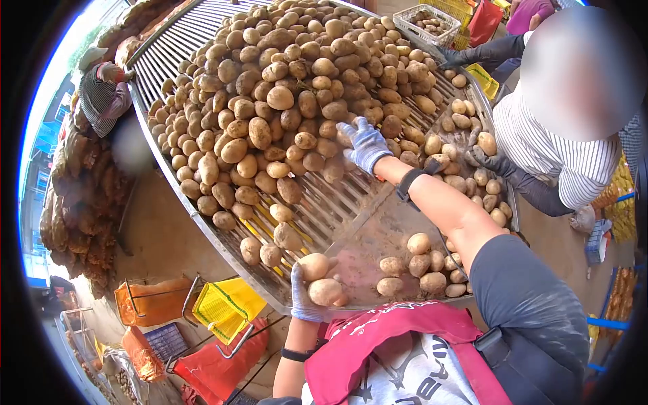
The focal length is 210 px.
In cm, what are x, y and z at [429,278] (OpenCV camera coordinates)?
(24.3, 19.7, 47.5)

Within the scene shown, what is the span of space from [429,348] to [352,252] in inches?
14.41

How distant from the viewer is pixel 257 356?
1.05 metres

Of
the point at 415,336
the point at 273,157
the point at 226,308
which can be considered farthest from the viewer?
the point at 226,308

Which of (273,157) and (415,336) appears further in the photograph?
(273,157)

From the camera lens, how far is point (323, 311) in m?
0.38

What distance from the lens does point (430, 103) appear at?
0.55 metres

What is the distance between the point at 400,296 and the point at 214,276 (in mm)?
1410

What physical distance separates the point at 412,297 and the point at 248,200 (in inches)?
20.44

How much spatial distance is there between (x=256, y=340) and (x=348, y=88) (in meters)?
1.45

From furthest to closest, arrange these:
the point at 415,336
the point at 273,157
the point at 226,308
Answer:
the point at 226,308
the point at 273,157
the point at 415,336

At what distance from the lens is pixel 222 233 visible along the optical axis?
1.781 feet

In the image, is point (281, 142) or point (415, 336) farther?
point (281, 142)

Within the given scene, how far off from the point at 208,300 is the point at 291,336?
0.56 meters

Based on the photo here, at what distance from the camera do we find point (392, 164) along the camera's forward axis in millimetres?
391

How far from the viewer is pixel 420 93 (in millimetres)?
573

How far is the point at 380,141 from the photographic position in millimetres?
443

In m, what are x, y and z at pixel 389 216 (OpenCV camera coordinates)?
(0.144, 0.039, 0.547)

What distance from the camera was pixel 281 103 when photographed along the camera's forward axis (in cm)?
42.5

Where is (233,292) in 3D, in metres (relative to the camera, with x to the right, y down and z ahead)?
(-0.387, 0.339, 0.661)

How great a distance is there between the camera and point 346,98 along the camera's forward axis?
505 mm

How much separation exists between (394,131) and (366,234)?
0.29 meters
